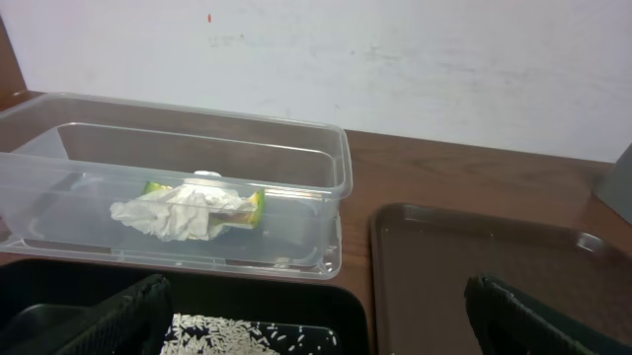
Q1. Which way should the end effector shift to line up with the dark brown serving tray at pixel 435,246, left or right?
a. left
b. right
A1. b

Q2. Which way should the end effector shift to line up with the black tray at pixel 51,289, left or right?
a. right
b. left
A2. b

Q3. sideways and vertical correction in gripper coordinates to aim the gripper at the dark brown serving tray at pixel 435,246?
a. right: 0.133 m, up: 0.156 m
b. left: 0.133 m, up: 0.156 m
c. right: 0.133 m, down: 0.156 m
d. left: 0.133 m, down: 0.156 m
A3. c

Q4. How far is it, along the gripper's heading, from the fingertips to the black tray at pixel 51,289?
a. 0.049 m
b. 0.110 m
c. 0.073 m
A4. b

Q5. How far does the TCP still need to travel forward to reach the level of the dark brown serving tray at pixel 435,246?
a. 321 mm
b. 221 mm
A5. b

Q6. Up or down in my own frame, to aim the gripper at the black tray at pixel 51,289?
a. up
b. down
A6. b

